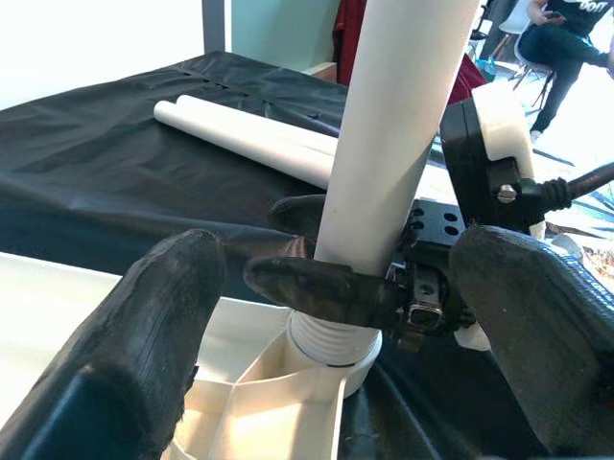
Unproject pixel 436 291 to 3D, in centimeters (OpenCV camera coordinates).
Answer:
(5.1, 2.4, 15.7)

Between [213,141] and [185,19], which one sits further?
[185,19]

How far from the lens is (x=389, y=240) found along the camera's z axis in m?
0.17

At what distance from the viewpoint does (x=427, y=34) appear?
0.407ft

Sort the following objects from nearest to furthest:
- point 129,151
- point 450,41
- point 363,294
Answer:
point 450,41 → point 363,294 → point 129,151

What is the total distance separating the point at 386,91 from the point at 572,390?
4.14 inches

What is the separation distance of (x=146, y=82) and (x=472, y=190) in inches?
24.95

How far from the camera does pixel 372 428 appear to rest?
22.6 centimetres

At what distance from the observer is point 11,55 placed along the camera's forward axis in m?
0.47

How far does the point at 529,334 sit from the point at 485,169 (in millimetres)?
89

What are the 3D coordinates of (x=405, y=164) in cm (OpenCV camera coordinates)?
(3.6, -2.6, 14.7)

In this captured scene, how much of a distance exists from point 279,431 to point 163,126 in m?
0.43

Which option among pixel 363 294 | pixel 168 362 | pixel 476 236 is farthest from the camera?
pixel 363 294

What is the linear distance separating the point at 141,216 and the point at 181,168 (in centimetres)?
9.6

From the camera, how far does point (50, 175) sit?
0.38 meters

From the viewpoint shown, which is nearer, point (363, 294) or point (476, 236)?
point (476, 236)

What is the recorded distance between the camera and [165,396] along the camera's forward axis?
63mm

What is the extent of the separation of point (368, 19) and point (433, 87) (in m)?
0.03

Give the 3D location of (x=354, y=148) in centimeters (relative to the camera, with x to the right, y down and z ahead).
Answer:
(1.7, -3.2, 15.0)

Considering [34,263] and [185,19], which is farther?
[185,19]

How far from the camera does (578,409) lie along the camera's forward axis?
61 mm

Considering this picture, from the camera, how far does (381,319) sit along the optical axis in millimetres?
164

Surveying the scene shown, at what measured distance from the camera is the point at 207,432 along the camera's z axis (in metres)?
0.20
